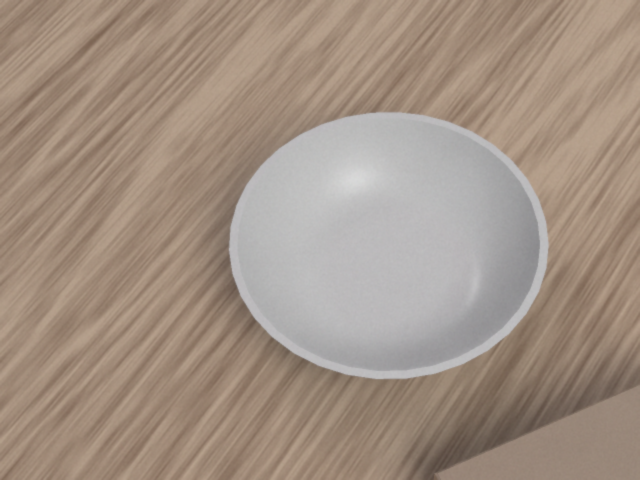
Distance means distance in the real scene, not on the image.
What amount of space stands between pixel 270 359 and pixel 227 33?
16.5 cm

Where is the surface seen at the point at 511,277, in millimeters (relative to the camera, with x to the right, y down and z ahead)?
(70, 14, 438)

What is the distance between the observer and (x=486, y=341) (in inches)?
16.12

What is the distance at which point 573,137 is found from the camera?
491 mm

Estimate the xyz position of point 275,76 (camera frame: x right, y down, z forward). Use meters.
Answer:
(-0.019, -0.071, 0.517)

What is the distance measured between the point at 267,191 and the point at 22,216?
104mm

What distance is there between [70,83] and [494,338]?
0.743 ft

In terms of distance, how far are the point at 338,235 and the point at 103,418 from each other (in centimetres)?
11.3

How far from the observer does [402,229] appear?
46.6cm

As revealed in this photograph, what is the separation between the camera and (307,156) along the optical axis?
46.5 centimetres

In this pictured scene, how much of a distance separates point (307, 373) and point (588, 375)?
10.2cm

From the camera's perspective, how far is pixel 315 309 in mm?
447

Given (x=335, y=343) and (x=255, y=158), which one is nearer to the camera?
(x=335, y=343)

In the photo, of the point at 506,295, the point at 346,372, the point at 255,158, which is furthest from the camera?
the point at 255,158

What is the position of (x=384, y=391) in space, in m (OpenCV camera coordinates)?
(0.023, 0.055, 0.432)

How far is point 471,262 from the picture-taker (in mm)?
455

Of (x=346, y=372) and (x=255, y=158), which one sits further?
(x=255, y=158)

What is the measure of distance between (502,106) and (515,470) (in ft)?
0.581

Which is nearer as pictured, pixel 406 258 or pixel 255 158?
pixel 406 258

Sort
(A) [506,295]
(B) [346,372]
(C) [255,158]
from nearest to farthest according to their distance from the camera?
(B) [346,372]
(A) [506,295]
(C) [255,158]

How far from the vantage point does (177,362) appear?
443 millimetres

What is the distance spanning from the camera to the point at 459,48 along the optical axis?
20.51 inches

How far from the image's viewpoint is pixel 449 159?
46.6cm
